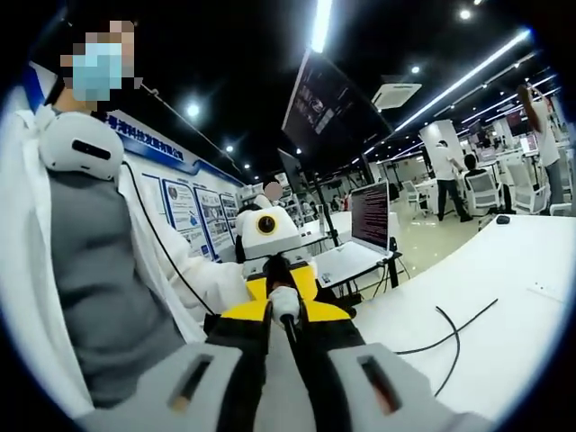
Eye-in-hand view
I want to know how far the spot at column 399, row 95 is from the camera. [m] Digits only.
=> 2.33
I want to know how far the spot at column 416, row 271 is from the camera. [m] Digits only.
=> 1.82
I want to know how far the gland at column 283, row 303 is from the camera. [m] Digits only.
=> 0.11
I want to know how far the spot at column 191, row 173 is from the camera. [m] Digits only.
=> 2.51
